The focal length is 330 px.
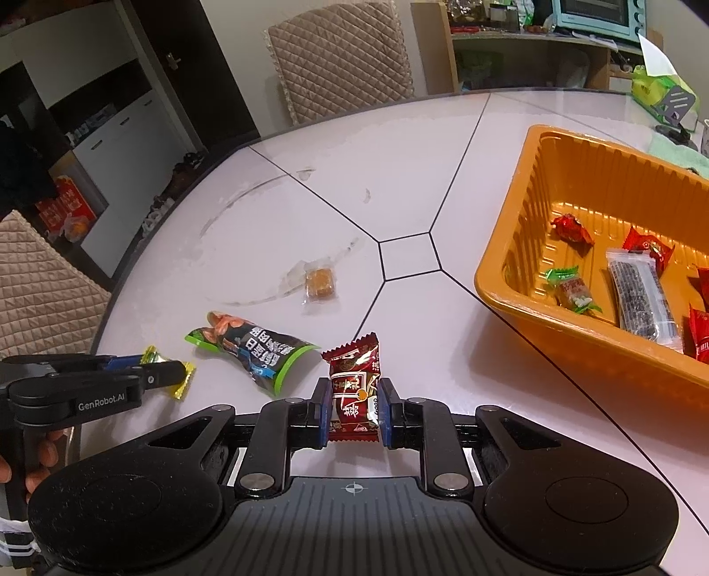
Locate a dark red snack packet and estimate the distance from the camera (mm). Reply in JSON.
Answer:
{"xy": [354, 385], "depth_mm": 137}

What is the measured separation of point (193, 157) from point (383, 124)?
109.58 inches

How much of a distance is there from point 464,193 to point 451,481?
290 millimetres

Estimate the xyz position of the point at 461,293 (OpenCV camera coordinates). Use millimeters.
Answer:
(77, -10, 229)

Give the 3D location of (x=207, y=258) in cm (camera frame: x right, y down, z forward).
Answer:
(-16.2, -5.2, 33.7)

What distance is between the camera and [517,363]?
18.8 centimetres

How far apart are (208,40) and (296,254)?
9.411 ft

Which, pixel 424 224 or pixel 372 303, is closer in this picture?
pixel 372 303

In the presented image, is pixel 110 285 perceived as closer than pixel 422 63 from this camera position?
No

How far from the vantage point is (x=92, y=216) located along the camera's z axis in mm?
1548

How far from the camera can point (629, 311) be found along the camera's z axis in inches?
6.32

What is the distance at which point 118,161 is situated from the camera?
1700mm

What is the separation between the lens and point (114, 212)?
1.706 meters

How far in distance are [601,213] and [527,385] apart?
18.9cm

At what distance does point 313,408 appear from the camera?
9.9 centimetres

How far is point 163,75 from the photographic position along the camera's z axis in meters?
2.010

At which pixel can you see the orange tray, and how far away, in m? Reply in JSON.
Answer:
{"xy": [523, 247], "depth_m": 0.182}

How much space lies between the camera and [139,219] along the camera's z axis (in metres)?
1.958
